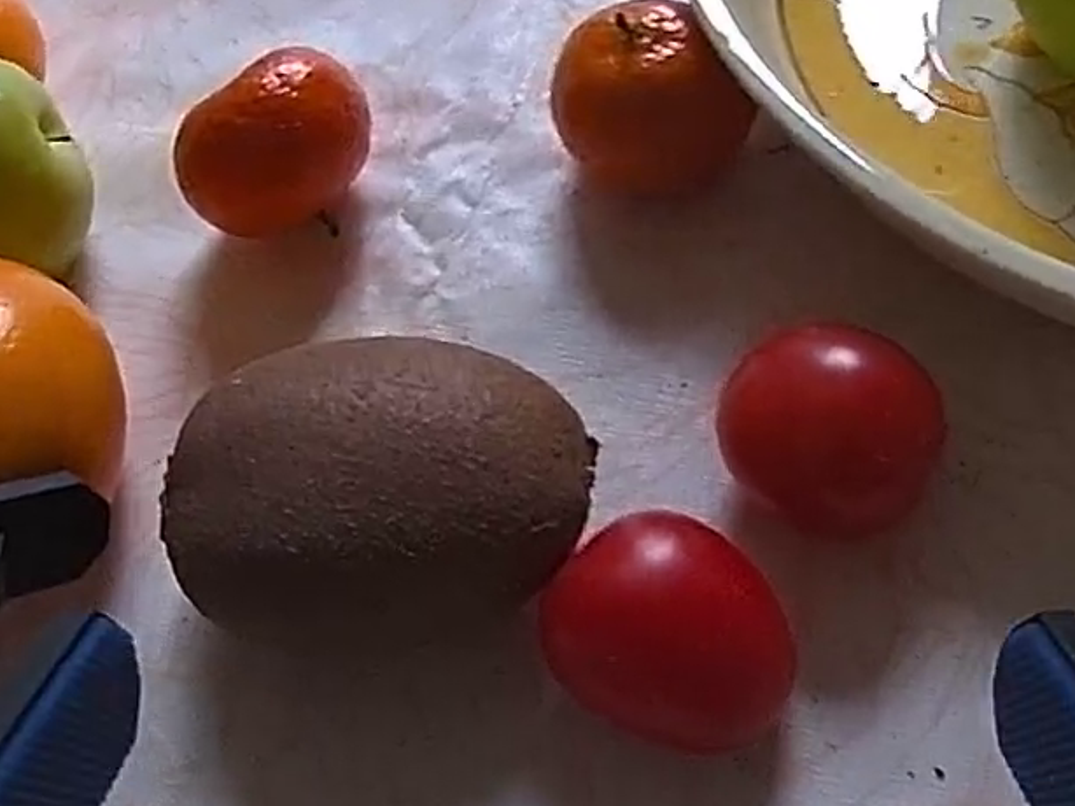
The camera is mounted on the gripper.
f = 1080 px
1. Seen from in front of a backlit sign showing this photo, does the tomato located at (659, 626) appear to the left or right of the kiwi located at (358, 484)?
right
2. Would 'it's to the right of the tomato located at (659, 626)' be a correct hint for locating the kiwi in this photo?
no
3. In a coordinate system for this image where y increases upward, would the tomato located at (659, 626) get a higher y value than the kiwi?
no
